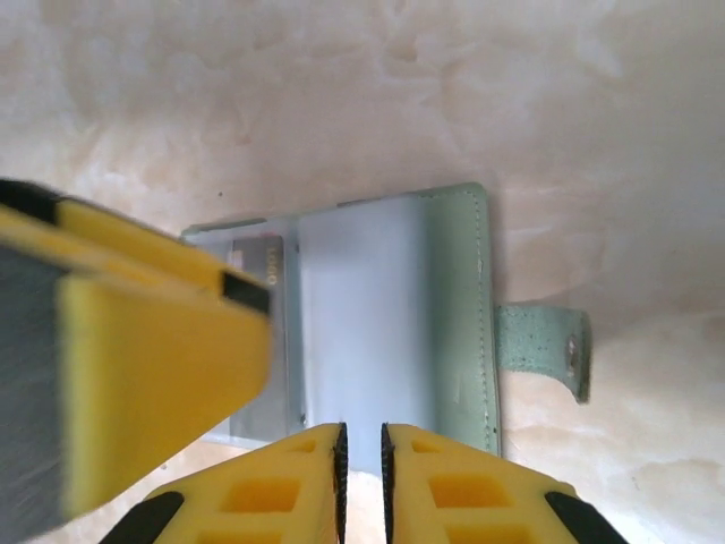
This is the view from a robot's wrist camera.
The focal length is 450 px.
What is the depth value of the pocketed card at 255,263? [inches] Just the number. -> 7.7
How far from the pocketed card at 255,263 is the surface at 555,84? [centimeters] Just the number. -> 13.3
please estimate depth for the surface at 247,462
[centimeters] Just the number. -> 7.3
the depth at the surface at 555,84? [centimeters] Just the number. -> 14.1
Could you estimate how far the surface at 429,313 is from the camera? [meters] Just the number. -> 0.154
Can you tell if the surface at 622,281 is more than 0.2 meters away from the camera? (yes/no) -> no
